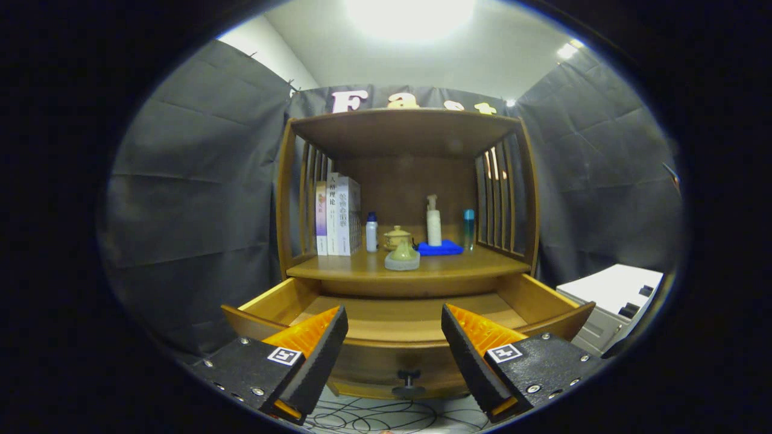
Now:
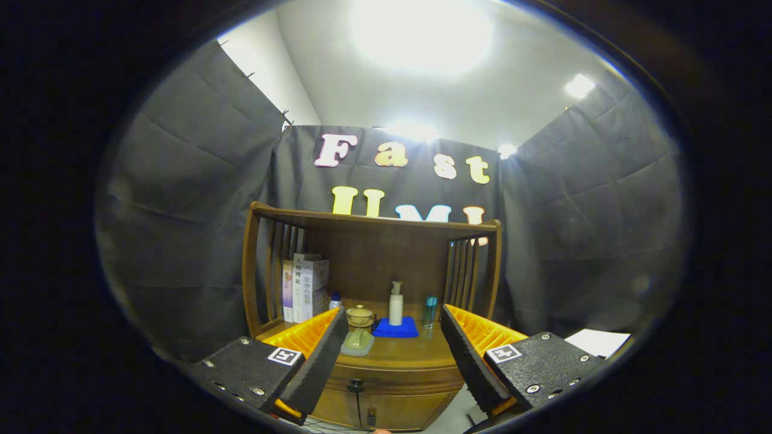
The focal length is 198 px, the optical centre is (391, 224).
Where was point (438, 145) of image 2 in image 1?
[445, 94]
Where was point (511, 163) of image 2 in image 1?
[517, 108]
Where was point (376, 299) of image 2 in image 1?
[412, 222]
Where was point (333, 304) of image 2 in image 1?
[369, 225]
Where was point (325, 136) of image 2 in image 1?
[336, 94]
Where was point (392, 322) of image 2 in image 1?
[431, 242]
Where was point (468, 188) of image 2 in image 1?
hidden
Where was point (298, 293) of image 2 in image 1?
[333, 216]
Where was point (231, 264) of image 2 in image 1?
[254, 219]
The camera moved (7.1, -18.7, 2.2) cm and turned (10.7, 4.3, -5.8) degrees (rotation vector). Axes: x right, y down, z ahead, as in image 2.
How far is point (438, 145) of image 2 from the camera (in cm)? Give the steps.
In image 1: (445, 94)
Lens distortion: too large to triangulate
Estimated depth ≈ 128.9 cm
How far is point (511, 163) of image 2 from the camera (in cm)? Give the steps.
In image 1: (517, 108)
Lens distortion: too large to triangulate
Estimated depth ≈ 123.5 cm
